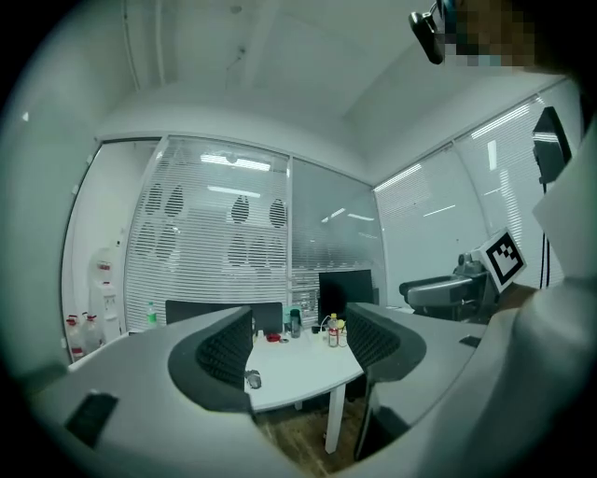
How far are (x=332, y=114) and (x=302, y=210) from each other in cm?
193.3

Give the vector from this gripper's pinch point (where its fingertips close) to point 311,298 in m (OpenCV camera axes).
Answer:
(0.087, 0.440, 0.998)

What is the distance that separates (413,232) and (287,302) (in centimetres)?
148.7

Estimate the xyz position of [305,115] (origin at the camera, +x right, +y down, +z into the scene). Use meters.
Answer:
(0.082, -1.717, 1.593)

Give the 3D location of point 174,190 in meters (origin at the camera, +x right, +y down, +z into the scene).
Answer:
(-0.979, -0.375, 0.863)

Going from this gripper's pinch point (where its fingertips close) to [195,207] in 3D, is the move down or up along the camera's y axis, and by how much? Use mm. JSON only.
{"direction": "up", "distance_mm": 289}

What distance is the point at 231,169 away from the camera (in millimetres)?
1084

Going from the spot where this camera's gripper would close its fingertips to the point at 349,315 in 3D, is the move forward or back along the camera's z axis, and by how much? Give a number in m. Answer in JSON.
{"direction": "back", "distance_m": 0.026}

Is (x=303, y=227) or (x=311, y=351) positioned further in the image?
(x=303, y=227)

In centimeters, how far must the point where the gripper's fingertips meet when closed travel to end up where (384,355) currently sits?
6.9

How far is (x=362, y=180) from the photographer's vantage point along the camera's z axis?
172.9 centimetres

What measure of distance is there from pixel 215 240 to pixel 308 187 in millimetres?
967

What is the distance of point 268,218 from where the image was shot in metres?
1.148

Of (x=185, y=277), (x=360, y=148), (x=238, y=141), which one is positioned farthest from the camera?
(x=360, y=148)

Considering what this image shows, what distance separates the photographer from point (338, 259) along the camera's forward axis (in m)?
1.311

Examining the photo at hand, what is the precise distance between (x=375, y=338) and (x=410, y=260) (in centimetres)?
173.7

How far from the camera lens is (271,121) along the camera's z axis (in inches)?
52.31

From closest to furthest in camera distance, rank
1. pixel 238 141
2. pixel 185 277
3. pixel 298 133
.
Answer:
1. pixel 185 277
2. pixel 238 141
3. pixel 298 133

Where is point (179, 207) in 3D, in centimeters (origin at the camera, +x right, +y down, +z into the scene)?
(-91.0, -23.4, 86.8)

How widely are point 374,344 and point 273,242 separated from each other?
109.8 centimetres

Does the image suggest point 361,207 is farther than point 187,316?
Yes

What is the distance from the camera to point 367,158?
6.224ft

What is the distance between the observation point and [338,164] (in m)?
1.606

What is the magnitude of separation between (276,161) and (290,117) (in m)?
0.831

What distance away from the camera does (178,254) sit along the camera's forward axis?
810mm

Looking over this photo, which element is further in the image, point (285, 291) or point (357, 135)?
point (357, 135)

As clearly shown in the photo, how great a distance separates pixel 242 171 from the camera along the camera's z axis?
1.121m
